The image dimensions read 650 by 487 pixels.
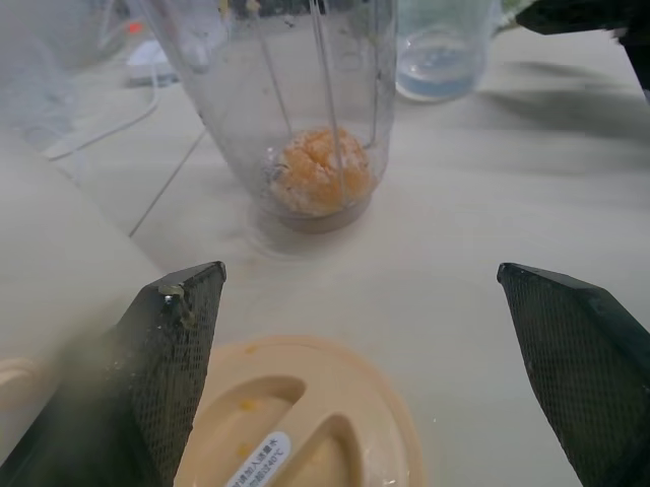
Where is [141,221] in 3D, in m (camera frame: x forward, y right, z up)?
(0.310, -0.140, 0.020)

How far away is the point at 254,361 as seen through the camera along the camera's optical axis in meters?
0.189

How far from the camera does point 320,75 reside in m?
0.173

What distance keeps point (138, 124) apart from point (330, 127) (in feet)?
0.974

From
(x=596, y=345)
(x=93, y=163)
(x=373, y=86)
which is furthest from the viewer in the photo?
(x=93, y=163)

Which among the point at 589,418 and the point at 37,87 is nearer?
the point at 589,418

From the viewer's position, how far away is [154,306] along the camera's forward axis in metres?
0.067

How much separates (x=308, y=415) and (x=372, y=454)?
3.0 cm

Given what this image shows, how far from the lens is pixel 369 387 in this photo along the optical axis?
0.173m

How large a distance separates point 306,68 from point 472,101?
0.226 meters

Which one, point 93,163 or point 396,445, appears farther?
point 93,163

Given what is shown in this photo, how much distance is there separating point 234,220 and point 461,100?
0.221 meters

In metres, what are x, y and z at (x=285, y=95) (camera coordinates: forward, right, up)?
(0.177, -0.016, 0.068)

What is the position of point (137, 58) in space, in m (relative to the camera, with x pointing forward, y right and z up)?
(0.470, -0.218, 0.225)

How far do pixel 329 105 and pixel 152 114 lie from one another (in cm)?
31.0

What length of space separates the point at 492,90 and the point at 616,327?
0.338 meters

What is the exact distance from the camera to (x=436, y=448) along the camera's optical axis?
0.556 feet

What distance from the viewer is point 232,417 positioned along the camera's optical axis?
17.9 centimetres

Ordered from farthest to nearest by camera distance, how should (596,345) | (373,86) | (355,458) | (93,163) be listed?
(93,163)
(373,86)
(355,458)
(596,345)

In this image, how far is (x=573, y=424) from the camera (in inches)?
2.76

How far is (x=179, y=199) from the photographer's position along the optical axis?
1.046 feet

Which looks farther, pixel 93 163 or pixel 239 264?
pixel 93 163

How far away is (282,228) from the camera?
278 mm
